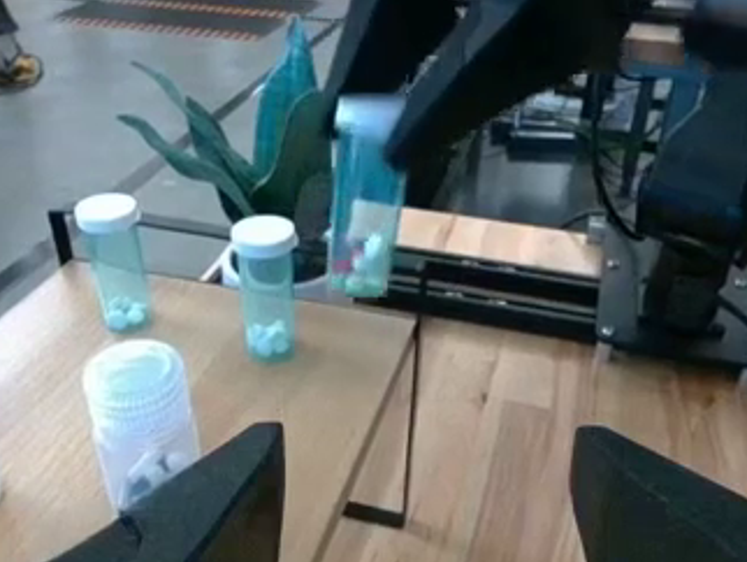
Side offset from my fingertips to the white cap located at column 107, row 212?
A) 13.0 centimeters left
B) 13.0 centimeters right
A
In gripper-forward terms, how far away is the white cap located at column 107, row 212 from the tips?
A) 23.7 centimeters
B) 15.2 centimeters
A
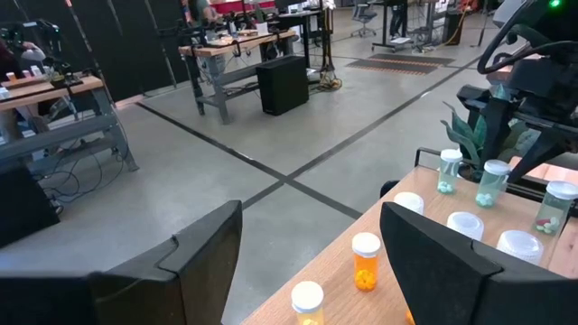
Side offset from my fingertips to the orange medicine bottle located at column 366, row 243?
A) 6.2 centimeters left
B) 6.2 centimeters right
B
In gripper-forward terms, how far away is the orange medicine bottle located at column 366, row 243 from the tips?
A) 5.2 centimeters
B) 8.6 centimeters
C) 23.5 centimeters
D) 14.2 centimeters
D
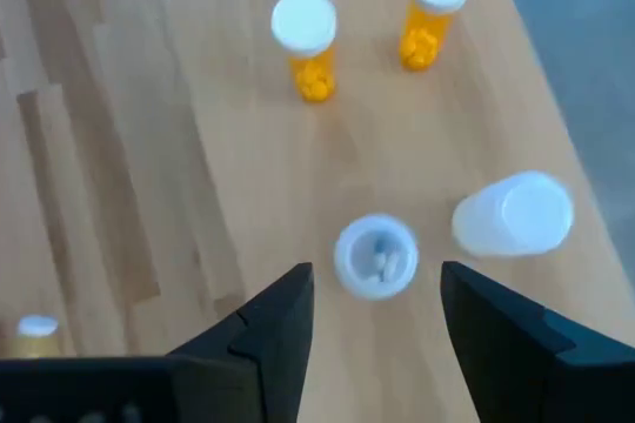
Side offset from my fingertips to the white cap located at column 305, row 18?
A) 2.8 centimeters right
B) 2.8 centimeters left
B
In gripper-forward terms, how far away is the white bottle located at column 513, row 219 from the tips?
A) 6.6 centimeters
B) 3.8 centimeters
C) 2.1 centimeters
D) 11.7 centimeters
B
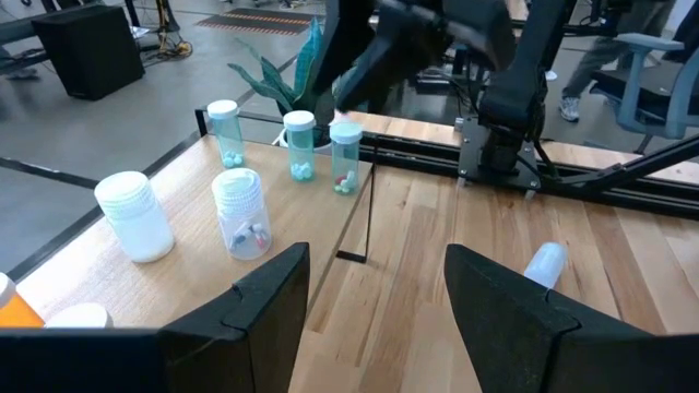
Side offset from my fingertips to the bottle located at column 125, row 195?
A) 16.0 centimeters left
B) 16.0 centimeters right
A
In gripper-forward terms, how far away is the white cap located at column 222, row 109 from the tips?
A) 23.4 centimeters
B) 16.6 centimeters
A
